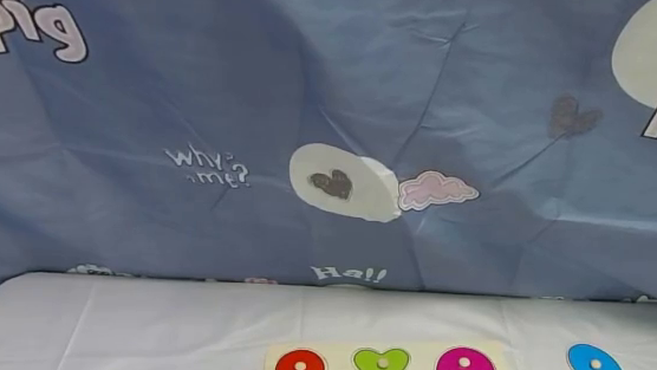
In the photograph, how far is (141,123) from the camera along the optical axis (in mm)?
583

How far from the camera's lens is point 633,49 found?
456mm

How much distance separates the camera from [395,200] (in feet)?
1.880

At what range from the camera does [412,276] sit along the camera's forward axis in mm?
728

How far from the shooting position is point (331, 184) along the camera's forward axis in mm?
599

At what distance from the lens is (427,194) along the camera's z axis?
0.598m

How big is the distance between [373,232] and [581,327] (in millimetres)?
341

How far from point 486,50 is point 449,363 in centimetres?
42.4

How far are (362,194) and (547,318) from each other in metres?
0.372

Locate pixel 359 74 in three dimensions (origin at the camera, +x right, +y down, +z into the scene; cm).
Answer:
(2.7, -10.1, 47.2)

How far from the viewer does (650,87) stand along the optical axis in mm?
480

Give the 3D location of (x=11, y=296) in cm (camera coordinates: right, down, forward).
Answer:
(-39.2, 15.7, 77.3)

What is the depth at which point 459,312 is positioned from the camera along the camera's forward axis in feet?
2.478

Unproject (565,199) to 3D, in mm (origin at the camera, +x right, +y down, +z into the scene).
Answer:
(250, 16, 566)

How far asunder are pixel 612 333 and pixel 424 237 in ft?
1.078

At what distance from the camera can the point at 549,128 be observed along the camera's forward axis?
52.2cm

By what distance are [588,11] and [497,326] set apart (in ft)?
1.557
